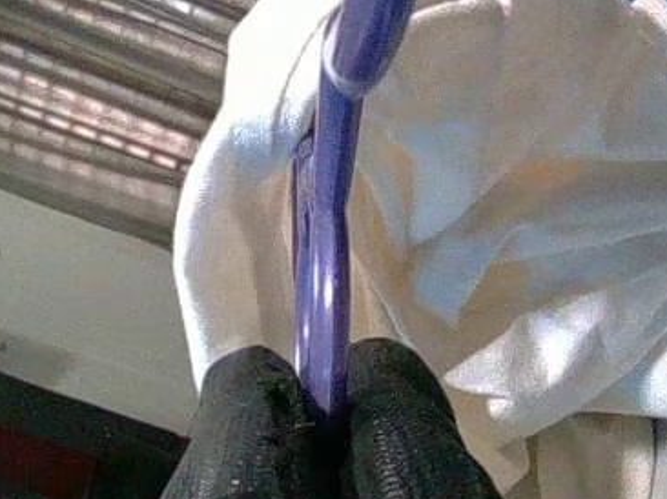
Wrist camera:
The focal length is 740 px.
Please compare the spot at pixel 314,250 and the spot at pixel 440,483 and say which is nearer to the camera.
the spot at pixel 440,483
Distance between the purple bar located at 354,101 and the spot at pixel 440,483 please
approximately 1.5 inches
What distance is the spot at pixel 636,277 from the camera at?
approximately 9.0 inches
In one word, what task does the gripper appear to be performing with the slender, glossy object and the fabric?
Hanging
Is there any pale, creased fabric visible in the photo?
Yes, there is.
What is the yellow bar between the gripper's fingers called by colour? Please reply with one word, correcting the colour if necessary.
Purple
